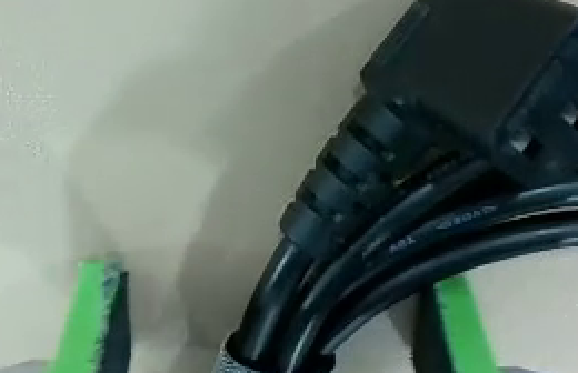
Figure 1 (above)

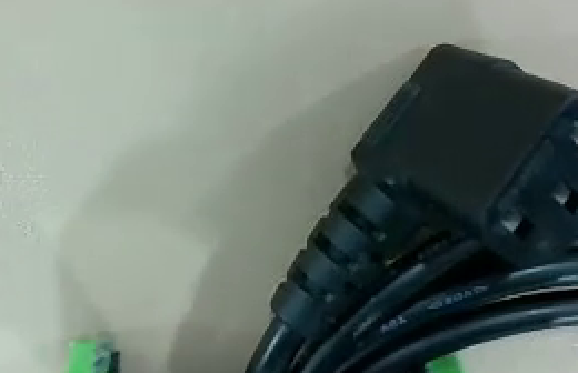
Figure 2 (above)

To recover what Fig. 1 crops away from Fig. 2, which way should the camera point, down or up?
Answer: up
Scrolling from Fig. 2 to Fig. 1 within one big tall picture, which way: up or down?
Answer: down
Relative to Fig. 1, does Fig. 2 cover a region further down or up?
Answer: up
